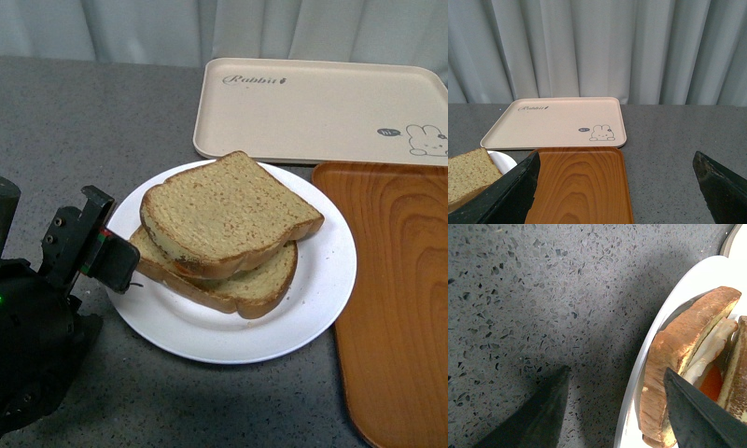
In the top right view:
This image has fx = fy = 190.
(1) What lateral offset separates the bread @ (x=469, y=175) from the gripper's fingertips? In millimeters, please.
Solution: 235 to the left
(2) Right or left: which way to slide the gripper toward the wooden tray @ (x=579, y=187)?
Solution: left
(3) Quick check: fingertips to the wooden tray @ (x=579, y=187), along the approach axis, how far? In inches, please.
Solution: 6.6
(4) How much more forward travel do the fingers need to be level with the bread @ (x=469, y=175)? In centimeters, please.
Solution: 15.0
